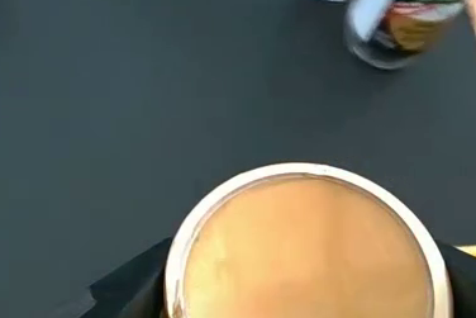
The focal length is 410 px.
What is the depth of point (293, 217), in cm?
10.0
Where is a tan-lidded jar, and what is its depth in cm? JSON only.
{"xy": [309, 298], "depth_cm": 9.2}
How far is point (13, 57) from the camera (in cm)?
26.1
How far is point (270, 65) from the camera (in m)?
0.29
